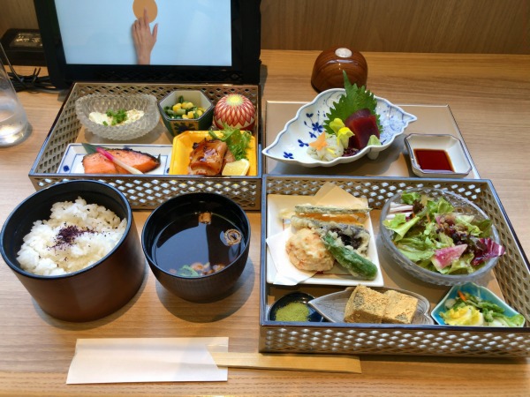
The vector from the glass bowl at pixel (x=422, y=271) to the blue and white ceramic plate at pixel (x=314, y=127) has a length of 22.8 cm.
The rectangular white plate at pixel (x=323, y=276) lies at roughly 59.9 cm from the camera.
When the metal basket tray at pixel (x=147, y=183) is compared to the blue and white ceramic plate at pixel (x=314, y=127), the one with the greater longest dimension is the metal basket tray.
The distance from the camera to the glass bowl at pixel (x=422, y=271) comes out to 59.5 cm.
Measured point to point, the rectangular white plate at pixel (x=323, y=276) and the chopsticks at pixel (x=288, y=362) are 8.2 cm apart.
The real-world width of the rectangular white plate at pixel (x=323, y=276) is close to 11.1 cm.
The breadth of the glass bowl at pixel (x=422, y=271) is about 11.1 cm.
